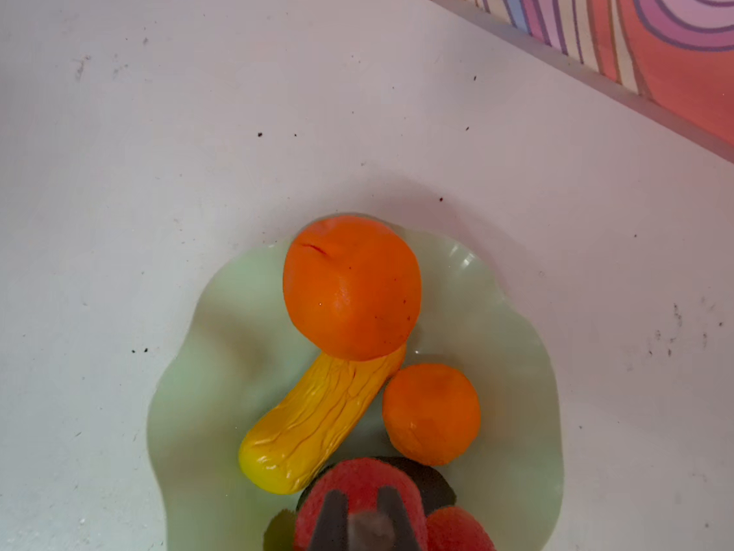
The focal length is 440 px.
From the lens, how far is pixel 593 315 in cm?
34.7

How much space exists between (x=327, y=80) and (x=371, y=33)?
0.200 ft

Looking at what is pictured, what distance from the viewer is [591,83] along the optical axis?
40.2cm

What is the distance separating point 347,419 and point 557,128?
11.55 inches

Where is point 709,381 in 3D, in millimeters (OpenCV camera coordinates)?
(268, 77, 349)

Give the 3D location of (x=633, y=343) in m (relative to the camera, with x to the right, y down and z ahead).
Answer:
(0.208, 0.049, 0.346)

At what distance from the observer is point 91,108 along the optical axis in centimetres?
32.5

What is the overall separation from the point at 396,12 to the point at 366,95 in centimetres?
8.6

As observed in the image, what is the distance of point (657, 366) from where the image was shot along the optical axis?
1.132 ft

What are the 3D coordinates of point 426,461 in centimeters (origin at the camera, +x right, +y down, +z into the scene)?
(3.6, 10.5, 26.8)

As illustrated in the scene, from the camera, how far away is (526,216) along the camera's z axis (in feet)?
1.172

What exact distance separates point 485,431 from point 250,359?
0.157m

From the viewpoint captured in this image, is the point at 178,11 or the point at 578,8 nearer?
the point at 178,11

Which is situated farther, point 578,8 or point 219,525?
point 578,8

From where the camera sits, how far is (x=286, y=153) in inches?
13.36

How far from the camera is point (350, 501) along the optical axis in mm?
96

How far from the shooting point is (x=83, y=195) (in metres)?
0.310

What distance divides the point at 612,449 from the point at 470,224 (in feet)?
0.611

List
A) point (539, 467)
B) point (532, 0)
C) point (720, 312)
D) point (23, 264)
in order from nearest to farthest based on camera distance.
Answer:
point (539, 467) < point (23, 264) < point (720, 312) < point (532, 0)

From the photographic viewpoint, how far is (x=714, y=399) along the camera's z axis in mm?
345

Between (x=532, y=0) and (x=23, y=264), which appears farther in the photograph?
(x=532, y=0)

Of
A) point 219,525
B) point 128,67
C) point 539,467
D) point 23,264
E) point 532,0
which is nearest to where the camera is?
point 219,525

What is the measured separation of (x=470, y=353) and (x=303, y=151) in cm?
19.0
